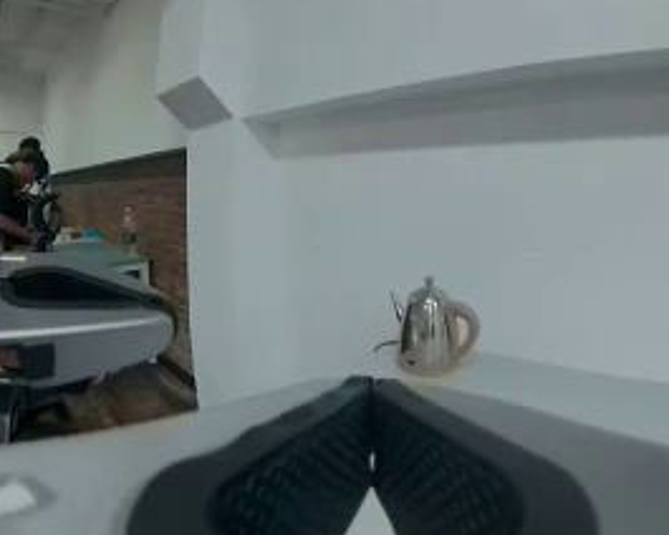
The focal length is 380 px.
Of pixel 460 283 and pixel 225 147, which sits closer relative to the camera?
pixel 460 283

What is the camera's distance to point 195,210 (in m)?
1.533

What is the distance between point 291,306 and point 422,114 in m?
0.849

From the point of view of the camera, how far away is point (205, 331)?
160.2 centimetres

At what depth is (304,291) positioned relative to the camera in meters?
1.400

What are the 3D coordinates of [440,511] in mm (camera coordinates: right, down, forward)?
(23, 56, 81)

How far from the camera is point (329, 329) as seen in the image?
52.96 inches

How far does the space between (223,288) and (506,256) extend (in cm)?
101.3

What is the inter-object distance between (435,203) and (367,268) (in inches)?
12.26

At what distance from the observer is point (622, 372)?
744mm

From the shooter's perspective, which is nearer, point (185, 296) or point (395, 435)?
point (395, 435)

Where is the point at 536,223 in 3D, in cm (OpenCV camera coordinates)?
(47.1, -9.2, 82.0)

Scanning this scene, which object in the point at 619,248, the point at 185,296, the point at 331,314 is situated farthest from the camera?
the point at 185,296

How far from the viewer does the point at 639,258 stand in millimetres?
678

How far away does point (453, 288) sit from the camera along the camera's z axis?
100.1cm

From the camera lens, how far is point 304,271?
54.52 inches

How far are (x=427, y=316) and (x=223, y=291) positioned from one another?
33.34 inches

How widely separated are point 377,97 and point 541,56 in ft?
1.496

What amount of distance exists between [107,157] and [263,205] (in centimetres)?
204.7

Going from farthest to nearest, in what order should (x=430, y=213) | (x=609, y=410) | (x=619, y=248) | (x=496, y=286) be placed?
(x=430, y=213) → (x=496, y=286) → (x=619, y=248) → (x=609, y=410)

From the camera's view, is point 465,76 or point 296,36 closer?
point 465,76

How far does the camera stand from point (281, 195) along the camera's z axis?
141.1cm

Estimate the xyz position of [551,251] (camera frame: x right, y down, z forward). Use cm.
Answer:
(49.9, -2.5, 80.7)
